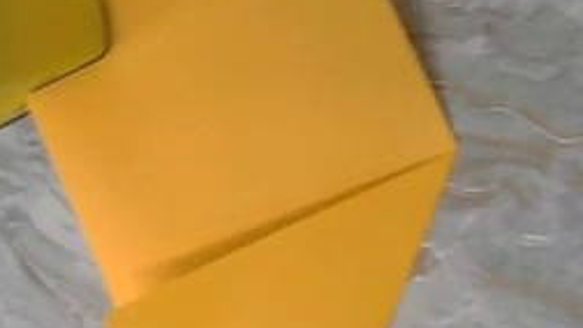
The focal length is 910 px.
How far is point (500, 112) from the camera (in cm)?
20.0
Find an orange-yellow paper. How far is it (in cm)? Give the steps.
Location: (251, 151)
Edges: (107, 282), (445, 121)
Apparent span = √((445 − 107)² + (282 − 121)²) = 374 px
Physical span ≈ 9.7 cm
Distance = focal length × physical span ÷ apparent span = 910 × 9.7 ÷ 374 = 23.6 cm
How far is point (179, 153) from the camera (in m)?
0.231
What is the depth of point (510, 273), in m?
0.195
